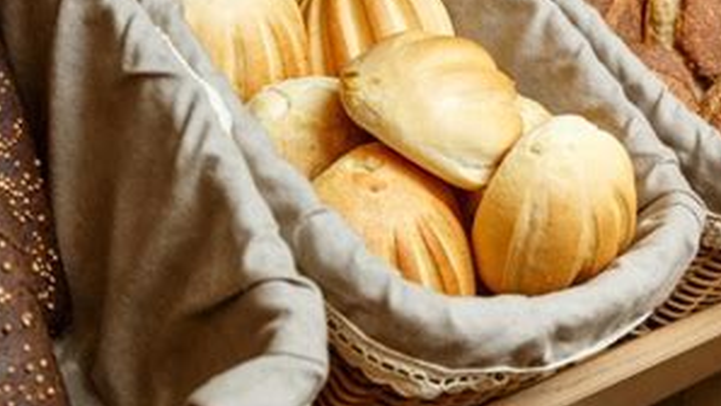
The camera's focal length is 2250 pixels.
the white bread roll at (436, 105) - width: 0.09 m
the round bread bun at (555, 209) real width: 0.10 m
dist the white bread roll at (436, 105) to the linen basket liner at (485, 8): 0.22 m
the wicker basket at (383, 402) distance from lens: 1.45 m
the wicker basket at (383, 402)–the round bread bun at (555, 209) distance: 0.17 m
